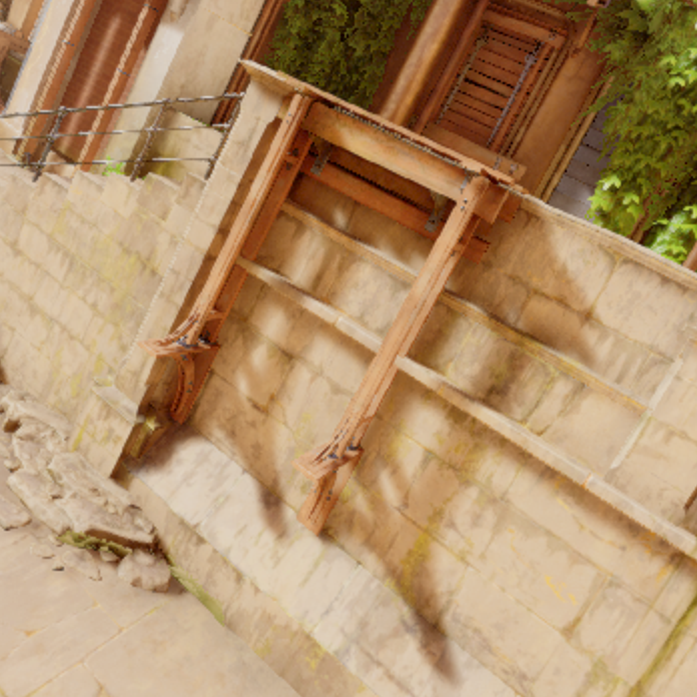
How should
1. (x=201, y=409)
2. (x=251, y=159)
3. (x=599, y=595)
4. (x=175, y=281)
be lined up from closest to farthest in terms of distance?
(x=599, y=595) < (x=251, y=159) < (x=175, y=281) < (x=201, y=409)

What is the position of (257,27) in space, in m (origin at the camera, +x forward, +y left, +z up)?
(9.26, 1.42, 5.03)

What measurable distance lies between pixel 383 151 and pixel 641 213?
18.7 feet

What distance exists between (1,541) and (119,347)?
6.89 feet

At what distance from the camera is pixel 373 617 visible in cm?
592

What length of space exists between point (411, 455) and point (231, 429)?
1.84 metres

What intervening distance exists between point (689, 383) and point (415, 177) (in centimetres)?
252

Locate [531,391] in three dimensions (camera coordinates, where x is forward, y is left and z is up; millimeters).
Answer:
(5382, -1456, -299)

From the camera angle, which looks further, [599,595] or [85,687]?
[599,595]

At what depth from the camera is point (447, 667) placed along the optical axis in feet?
18.9

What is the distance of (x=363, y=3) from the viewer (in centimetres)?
966

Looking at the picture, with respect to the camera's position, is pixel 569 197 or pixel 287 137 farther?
pixel 569 197

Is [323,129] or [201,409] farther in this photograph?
[201,409]

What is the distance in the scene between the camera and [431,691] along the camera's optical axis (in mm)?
5685

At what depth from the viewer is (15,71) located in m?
14.5

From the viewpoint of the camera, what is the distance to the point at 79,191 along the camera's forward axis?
689 centimetres

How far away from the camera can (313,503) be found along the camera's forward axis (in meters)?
6.09

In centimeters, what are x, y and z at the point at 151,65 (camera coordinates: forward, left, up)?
(905, 302, 433)

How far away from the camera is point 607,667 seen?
5391 mm

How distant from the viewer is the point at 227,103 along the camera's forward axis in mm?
9597

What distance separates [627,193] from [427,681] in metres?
7.00

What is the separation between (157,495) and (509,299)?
12.4 ft

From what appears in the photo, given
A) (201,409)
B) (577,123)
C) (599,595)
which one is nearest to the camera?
(599,595)
